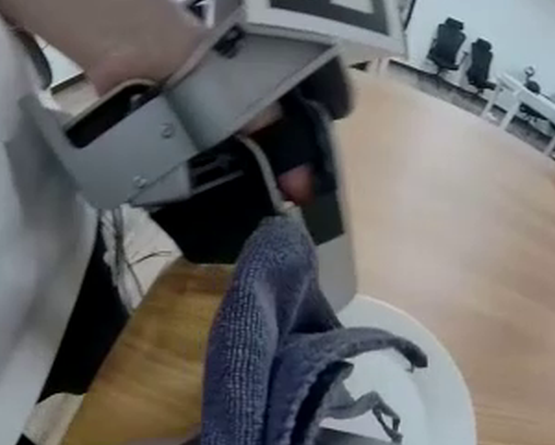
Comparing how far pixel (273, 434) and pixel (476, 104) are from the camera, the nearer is pixel (273, 434).
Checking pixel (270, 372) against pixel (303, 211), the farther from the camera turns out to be pixel (303, 211).
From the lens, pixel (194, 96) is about 9.2 cm away.
